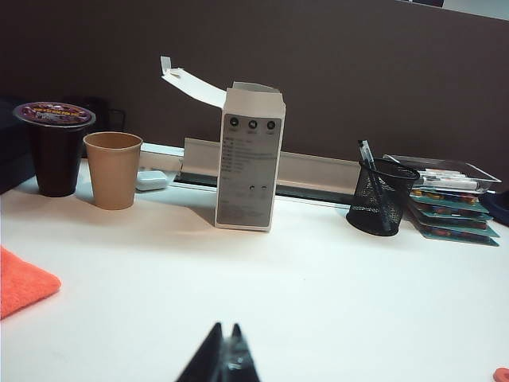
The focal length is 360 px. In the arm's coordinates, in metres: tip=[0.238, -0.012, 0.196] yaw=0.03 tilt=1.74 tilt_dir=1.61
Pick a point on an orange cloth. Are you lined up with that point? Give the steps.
Orange cloth: pixel (20, 280)
Spot straight below the gripper: below the picture
Offset right in the picture ≈ -0.204 m
Offset up in the picture ≈ 0.217 m
Picture right, in the arm's axes = (cos(yaw), sin(yaw)) = (cos(0.03), sin(0.03)) = (1.000, 0.030)
Picture up, in the arm's axes = (-sin(yaw), cos(yaw)) = (-0.030, 1.000)
Move = offset right * picture right + offset up * picture up = -0.204 * (1.000, 0.030) + 0.217 * (-0.030, 1.000) = (-0.211, 0.211) m
Target = tip + move = (0.238, -0.012) + (-0.211, 0.211) = (0.027, 0.199) m
Length of the move = sqrt((-0.211)^2 + 0.211^2) = 0.298 m
Lined up (within 0.02 m)? 0.298 >= 0.02, so no
